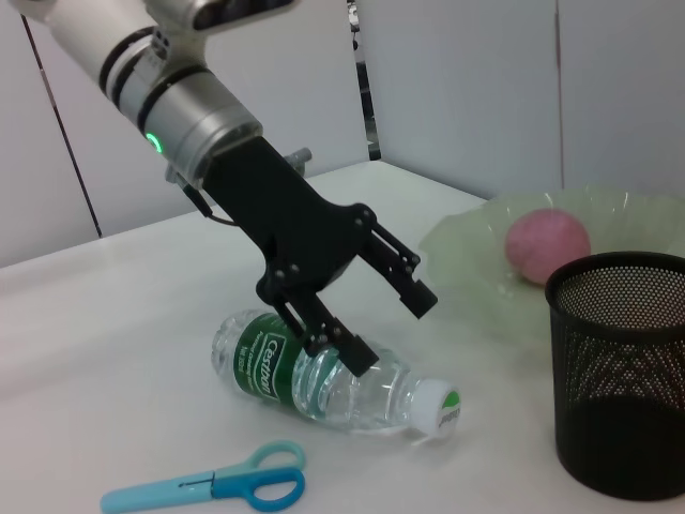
closest between the surface at [186, 224] and the pink peach near [547, 245]: the pink peach near [547, 245]
more distant: the surface at [482, 291] or the surface at [84, 191]: the surface at [84, 191]
closest between the surface at [42, 266] and the surface at [116, 80]: the surface at [116, 80]
measured distance the pink peach near [547, 245] to the surface at [325, 127]: 505 millimetres
